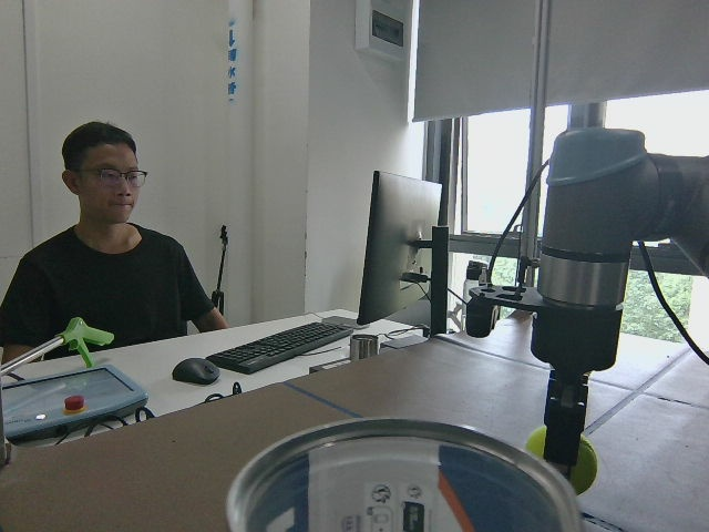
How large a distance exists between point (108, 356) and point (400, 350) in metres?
0.731

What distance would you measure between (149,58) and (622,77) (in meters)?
2.157

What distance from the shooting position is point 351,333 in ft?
4.906

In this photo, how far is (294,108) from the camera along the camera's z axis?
2417mm

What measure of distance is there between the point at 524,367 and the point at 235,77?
210.2 cm

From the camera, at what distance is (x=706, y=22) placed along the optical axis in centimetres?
192.4

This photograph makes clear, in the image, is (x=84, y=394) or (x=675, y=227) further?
(x=84, y=394)

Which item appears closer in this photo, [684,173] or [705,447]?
[684,173]

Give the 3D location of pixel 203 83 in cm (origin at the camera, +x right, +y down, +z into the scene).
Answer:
(-80.1, -97.9, 272.3)

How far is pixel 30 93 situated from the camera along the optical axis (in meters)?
2.172

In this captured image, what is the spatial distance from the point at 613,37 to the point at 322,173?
4.496 ft

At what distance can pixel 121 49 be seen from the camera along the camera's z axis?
241.4 centimetres

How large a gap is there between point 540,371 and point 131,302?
43.41 inches

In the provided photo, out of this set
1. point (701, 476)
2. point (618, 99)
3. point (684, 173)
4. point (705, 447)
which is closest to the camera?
point (684, 173)

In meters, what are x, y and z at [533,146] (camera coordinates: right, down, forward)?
(0.451, -0.309, 1.304)

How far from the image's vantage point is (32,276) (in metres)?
1.303

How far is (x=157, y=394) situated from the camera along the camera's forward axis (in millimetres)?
1009

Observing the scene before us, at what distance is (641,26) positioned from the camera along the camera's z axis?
2.062 metres

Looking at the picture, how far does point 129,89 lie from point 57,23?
380 mm

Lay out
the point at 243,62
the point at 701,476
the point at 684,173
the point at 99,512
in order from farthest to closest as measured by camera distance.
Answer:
the point at 243,62
the point at 701,476
the point at 99,512
the point at 684,173

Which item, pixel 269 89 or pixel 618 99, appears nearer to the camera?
pixel 618 99

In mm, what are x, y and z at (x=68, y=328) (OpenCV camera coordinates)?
(-619, 129, 1110)

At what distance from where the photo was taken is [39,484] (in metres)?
0.500
